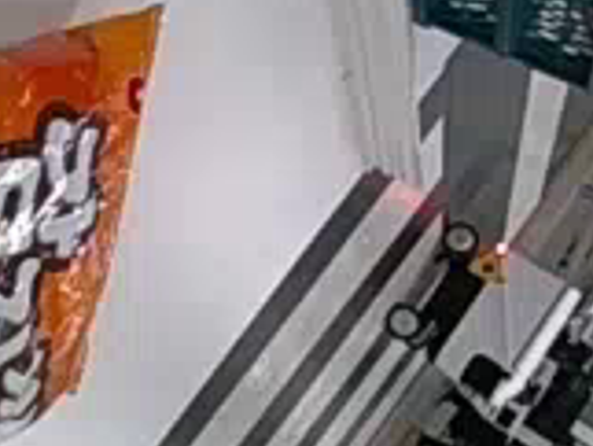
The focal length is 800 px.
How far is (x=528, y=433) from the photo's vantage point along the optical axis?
9.80 metres

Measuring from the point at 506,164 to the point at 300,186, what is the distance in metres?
4.70

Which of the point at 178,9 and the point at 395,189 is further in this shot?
the point at 395,189

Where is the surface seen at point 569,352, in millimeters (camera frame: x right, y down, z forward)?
(2700, 1288, 9098)

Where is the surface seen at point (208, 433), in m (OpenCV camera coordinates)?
(-0.355, 0.817, 3.199)

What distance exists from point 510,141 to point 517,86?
559 mm

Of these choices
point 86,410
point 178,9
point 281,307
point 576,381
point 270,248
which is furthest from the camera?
point 576,381

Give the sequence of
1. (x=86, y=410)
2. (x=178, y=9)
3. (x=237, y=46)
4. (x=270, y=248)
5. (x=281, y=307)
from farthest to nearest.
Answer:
(x=281, y=307), (x=270, y=248), (x=86, y=410), (x=237, y=46), (x=178, y=9)

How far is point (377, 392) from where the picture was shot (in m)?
5.57

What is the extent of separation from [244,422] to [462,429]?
6100 mm

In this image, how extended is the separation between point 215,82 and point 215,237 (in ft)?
0.41

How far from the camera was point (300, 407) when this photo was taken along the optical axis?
4.16 m

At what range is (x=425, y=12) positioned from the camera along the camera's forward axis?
1.860 feet

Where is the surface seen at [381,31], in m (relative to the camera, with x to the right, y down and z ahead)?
(0.049, -0.114, 0.487)

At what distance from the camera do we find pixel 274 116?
49.1 centimetres

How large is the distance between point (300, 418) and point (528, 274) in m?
1.41

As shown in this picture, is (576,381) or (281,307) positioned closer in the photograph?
(281,307)

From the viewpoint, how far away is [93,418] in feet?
1.64

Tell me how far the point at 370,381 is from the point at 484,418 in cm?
430.5

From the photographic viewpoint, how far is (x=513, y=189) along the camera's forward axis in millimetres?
5691

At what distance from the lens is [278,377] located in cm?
357.2

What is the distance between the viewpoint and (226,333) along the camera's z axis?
608 millimetres

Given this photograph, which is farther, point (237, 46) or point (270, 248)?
point (270, 248)
